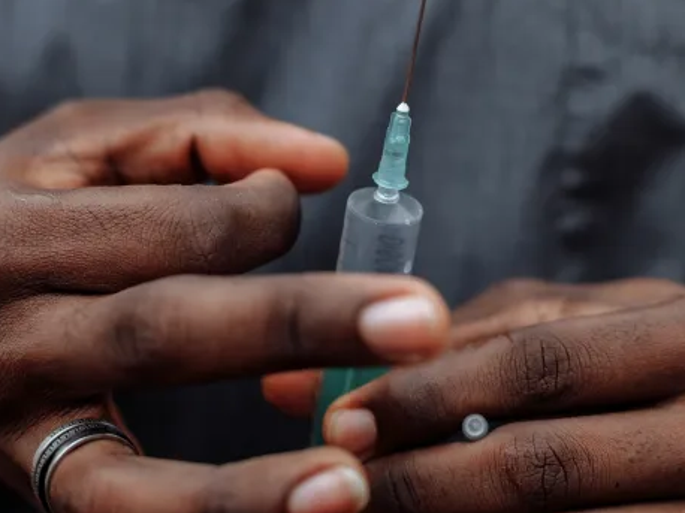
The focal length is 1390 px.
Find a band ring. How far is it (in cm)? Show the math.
Location: (65, 449)
Edges: (32, 483), (106, 421)
Size in the image = √((106 - 32)² + (483 - 421)²) = 97 px
Physical size ≈ 2.0 cm
Distance from the camera = focal length × physical size / size in the image = 1390 × 2.0 / 97 = 28.7 cm
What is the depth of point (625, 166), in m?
0.364
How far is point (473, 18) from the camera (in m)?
0.355
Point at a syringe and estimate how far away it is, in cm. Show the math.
Location: (376, 243)
Edges: (319, 443), (409, 105)
Size in the image = √((409 - 319)² + (443 - 105)²) = 350 px
Physical size ≈ 7.7 cm
Distance from the camera = focal length × physical size / size in the image = 1390 × 7.7 / 350 = 30.6 cm
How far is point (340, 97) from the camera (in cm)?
35.7
